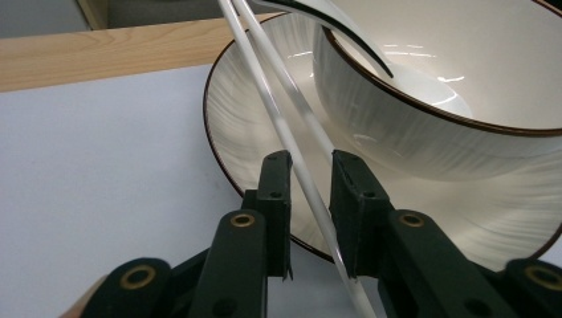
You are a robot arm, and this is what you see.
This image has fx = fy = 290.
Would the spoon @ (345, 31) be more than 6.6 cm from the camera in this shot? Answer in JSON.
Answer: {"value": true}
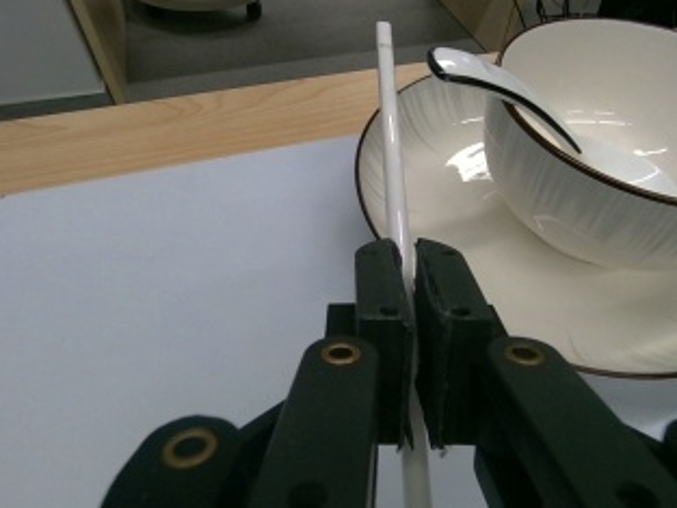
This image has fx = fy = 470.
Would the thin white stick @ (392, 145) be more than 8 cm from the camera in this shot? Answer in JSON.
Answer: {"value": true}
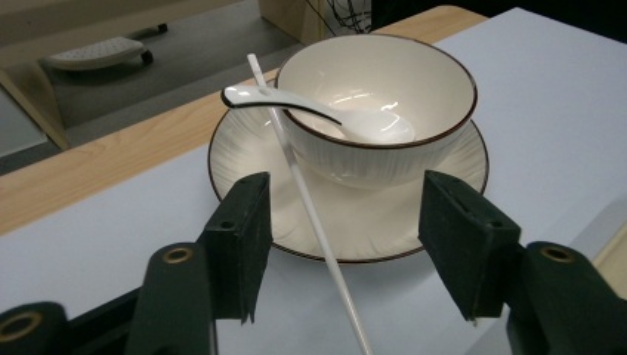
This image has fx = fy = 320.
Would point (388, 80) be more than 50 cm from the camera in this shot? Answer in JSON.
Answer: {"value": false}
